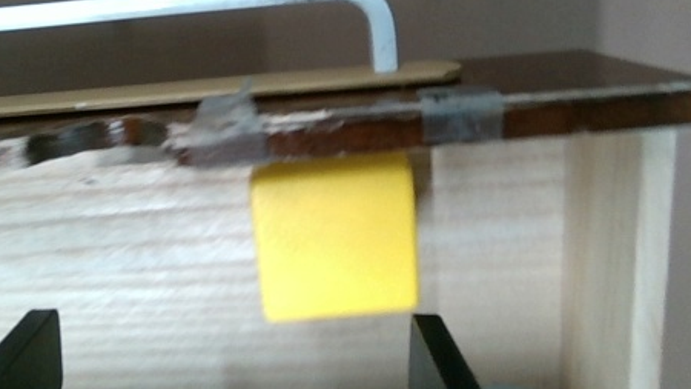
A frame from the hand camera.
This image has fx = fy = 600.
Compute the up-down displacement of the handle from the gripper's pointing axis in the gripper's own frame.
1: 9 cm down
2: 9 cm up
2: 9 cm up
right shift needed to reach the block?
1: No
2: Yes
2: Yes
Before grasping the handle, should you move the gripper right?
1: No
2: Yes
1: No
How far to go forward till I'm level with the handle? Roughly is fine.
3 cm
